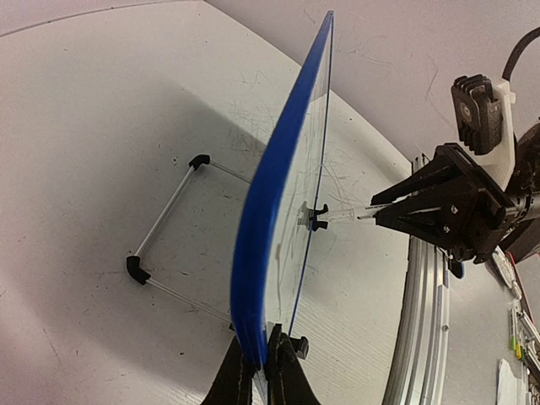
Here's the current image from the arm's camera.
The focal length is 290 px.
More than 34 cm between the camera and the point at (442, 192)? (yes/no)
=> No.
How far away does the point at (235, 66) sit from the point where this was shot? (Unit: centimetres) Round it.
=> About 49 cm.
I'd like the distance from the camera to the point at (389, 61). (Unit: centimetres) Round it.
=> About 58 cm.
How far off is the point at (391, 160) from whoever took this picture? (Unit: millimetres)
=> About 599 mm.
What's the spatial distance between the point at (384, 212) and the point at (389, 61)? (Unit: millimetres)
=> About 542 mm.
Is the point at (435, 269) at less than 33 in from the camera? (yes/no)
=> Yes.
